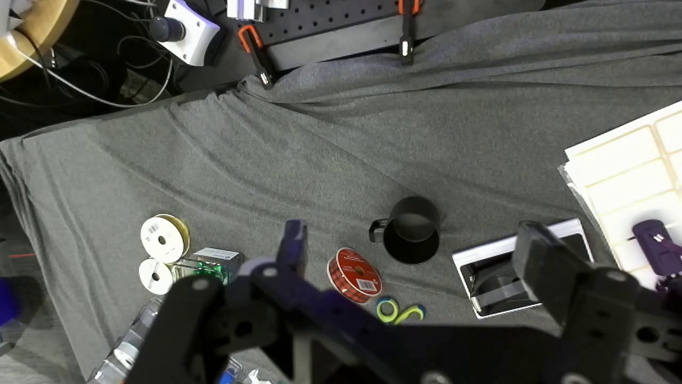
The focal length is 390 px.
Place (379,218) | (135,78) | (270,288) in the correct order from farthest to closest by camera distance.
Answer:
(135,78)
(379,218)
(270,288)

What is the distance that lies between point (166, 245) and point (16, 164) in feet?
1.342

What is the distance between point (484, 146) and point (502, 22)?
0.176 m

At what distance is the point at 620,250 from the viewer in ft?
1.917

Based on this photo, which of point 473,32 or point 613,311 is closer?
point 613,311

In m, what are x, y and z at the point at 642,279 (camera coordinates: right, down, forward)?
(0.450, 0.128, 0.587)

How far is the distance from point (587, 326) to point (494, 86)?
551 millimetres

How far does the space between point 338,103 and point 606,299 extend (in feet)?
1.866

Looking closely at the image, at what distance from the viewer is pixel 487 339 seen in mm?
92

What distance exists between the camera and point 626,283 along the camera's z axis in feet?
0.369

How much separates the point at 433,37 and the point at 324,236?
378mm

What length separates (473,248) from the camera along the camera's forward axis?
64.6cm

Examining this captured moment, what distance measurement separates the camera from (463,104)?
595mm

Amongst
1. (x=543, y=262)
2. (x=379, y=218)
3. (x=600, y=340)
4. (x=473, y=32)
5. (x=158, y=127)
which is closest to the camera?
(x=600, y=340)

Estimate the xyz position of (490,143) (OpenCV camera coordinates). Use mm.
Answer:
(229, -77, 602)

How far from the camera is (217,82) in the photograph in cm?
69.6

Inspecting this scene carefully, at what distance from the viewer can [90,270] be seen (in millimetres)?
893

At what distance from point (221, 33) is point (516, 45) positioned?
0.464 meters

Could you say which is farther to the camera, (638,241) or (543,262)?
(638,241)

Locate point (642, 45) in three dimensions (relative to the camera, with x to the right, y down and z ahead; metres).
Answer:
(0.389, -0.193, 0.507)

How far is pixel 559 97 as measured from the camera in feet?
1.839

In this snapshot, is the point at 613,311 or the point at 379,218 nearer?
the point at 613,311

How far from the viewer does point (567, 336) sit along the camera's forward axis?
0.085 m
